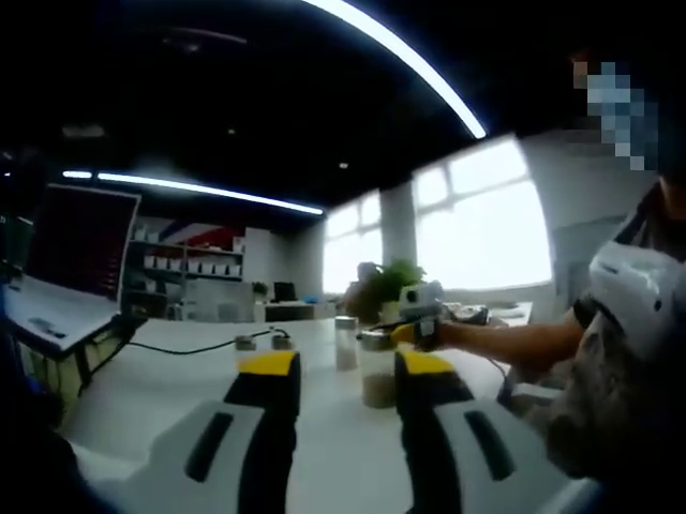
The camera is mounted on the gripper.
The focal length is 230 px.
Depth estimate for the spot at (457, 220), please.
A: 0.56 metres B: 2.57 metres C: 0.26 metres D: 1.20 metres
-> B
How far into the scene is the spot at (180, 273), counting from the camera?
A: 1.99 metres B: 3.95 metres C: 7.81 metres
-> B
Find the distance between the spot at (298, 253) and the camera.
A: 6.01 metres B: 12.37 metres
-> A
